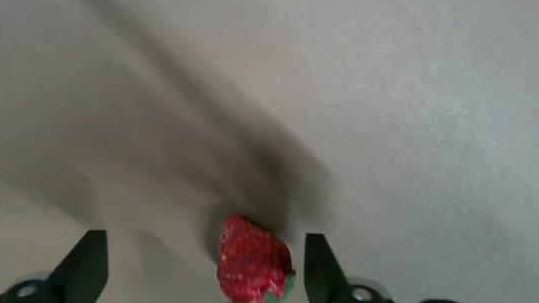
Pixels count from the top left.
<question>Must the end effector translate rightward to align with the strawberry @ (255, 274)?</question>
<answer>yes</answer>
